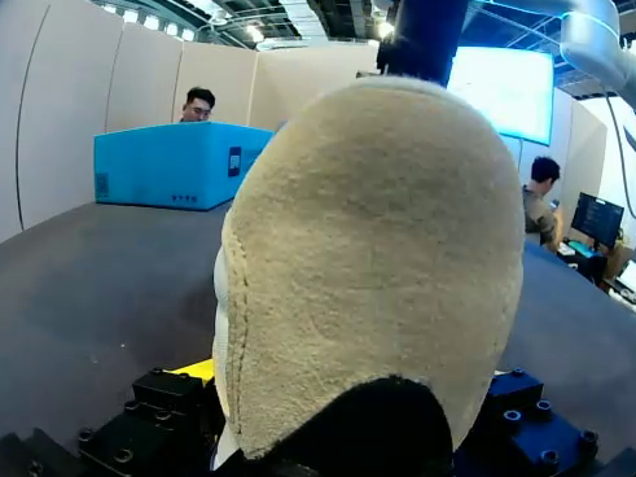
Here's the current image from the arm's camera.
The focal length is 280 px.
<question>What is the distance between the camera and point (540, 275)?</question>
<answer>28.4 centimetres.</answer>
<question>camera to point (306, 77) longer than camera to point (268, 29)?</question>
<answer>no</answer>
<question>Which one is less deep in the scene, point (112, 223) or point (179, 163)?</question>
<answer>I'd say point (112, 223).</answer>
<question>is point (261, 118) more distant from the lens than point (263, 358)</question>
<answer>yes</answer>
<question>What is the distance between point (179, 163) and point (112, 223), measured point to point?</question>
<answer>Somewhere around 14.2 centimetres.</answer>
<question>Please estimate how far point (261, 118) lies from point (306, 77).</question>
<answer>61.0 centimetres</answer>
